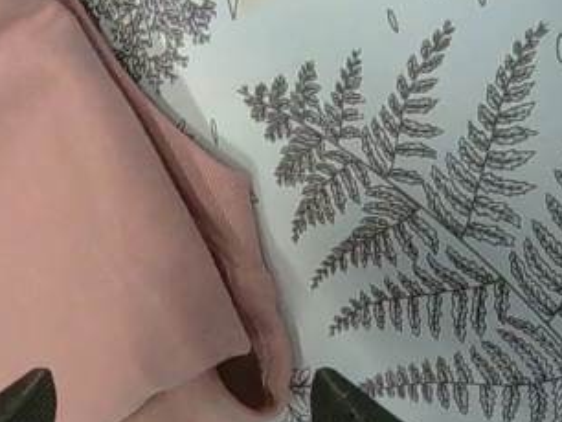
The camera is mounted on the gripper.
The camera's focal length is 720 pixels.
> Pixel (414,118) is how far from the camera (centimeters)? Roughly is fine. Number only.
16
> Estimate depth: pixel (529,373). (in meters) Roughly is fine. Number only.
0.16
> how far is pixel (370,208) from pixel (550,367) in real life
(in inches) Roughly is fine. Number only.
2
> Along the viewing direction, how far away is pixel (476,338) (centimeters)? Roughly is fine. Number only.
16
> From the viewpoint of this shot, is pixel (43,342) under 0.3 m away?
Yes.
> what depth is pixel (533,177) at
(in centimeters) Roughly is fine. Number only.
15
